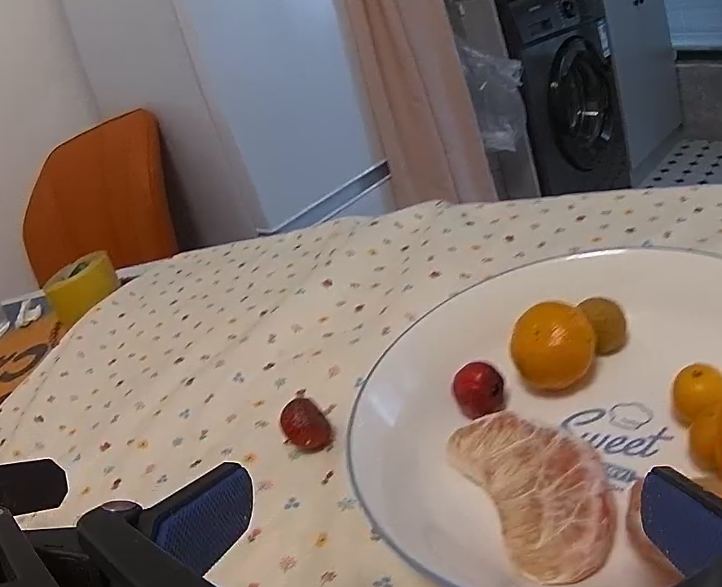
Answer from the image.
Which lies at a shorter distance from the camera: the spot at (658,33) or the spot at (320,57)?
the spot at (320,57)
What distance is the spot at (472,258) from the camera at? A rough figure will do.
roughly 0.43 m
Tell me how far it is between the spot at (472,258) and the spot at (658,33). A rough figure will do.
roughly 2.33 m
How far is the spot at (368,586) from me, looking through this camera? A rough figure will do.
roughly 0.21 m
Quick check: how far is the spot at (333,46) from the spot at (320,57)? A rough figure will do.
roughly 0.04 m
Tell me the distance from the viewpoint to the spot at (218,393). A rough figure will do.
roughly 0.37 m
